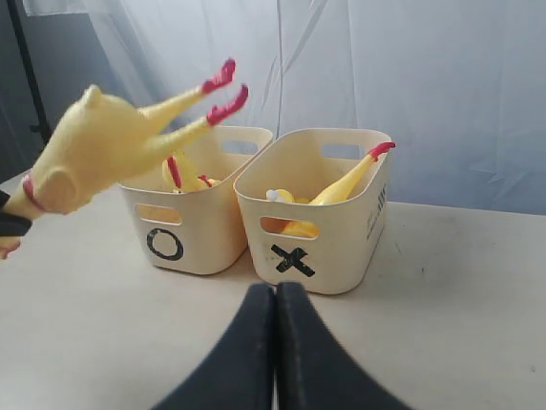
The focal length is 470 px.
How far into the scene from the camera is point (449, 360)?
0.509 metres

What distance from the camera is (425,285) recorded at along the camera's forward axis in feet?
2.029

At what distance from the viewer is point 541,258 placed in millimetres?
633

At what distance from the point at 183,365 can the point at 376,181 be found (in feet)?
1.078

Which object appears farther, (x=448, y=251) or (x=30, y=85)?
(x=30, y=85)

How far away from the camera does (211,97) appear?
1095mm

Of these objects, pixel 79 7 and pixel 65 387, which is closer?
pixel 65 387

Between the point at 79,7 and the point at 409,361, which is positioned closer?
the point at 409,361

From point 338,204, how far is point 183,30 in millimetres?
690

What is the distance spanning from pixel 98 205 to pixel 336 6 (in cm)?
59.6

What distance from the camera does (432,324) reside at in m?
0.557

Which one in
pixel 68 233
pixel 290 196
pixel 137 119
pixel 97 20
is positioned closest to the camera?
pixel 137 119

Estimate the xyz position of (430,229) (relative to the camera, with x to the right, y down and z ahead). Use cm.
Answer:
(24.2, 3.8, 72.7)

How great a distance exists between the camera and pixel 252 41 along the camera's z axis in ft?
3.167

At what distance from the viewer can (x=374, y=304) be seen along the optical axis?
1.964ft

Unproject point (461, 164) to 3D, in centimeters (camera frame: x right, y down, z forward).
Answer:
(34.7, -7.4, 86.6)

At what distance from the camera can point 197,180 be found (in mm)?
652

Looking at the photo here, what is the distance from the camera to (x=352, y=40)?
0.854 metres

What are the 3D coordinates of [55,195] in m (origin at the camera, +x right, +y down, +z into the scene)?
(-0.174, -0.008, 0.380)

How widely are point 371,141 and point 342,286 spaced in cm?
24.2

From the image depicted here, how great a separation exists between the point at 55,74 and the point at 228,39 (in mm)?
644

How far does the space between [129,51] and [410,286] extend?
0.909 meters

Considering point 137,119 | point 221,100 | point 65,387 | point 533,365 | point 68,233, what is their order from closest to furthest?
point 137,119, point 533,365, point 65,387, point 68,233, point 221,100
